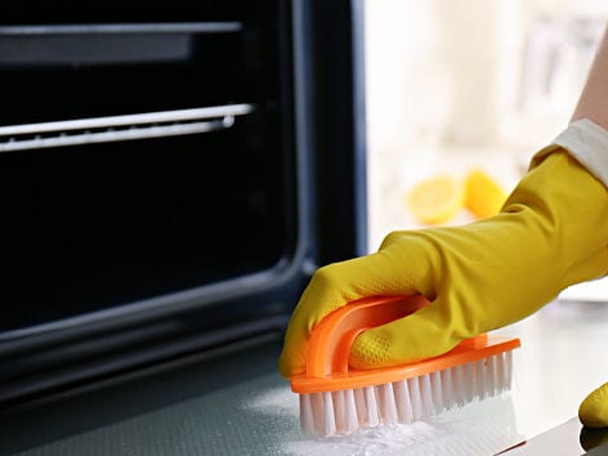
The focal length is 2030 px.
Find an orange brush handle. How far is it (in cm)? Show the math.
Location: (360, 321)
Endpoints: (308, 352), (517, 342)
Span in the image = sqrt((517 - 308)^2 + (352 - 342)^2) = 209 px
Physical span: about 13.4 cm
Depth = focal length * physical span / span in the image = 2030 * 13.4 / 209 = 130.2 cm
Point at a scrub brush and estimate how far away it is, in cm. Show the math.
Location: (396, 383)
Endpoints: (290, 380), (509, 365)
Span in the image = sqrt((509 - 290)^2 + (380 - 365)^2) = 220 px
Physical span: about 14.1 cm
Depth = focal length * physical span / span in the image = 2030 * 14.1 / 220 = 130.1 cm
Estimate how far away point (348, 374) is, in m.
1.286
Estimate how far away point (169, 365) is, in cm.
149.6
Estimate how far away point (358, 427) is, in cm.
127.0
